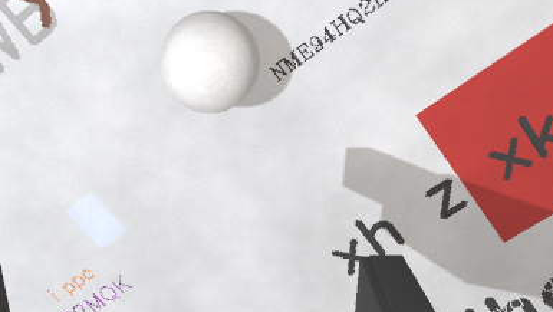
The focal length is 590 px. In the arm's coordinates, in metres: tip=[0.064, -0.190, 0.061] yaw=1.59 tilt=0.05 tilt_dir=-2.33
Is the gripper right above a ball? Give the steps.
Ball: pixel (210, 62)
Spot straight below the gripper: (215, 105)
Gap right in the picture ≈ -0.002 m
Gap up in the picture ≈ 0.019 m
Picture right, in the arm's axes = (cos(yaw), sin(yaw)) = (cos(1.59), sin(1.59)) = (-0.019, 1.000)
Picture up, in the arm's axes = (-sin(yaw), cos(yaw)) = (-1.000, -0.019)
Move = gap right * picture right + gap up * picture up = -0.002 * (-0.019, 1.000) + 0.019 * (-1.000, -0.019) = (-0.019, -0.002) m
Target = tip + move = (0.064, -0.190) + (-0.019, -0.002) = (0.045, -0.192) m
Distance to move = sqrt((-0.019)^2 + (-0.002)^2) = 0.019 m
Lined up (within 0.02 m)? 0.019 < 0.02, so yes
